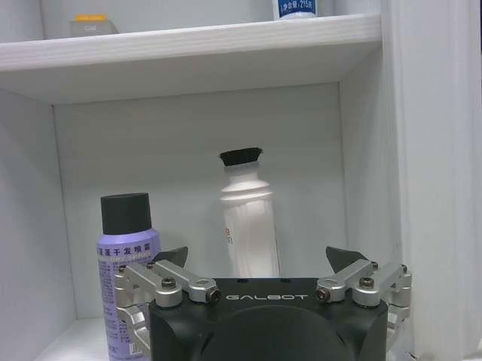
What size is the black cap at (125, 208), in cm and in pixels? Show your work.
Physical span ≈ 2.8 cm
Opposite edges: (124, 194), (127, 233)
Span in the image = sqrt((127 - 124)^2 + (233 - 194)^2) = 39 px
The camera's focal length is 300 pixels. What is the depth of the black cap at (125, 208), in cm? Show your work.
Distance = focal length * physical span / span in the image = 300 * 2.8 / 39 = 21.5 cm
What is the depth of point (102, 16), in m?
0.236
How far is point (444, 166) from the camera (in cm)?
16.2
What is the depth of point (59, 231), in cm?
26.6
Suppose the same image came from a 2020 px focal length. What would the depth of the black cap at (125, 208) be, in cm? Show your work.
Distance = focal length * physical span / span in the image = 2020 * 2.8 / 39 = 145.0 cm
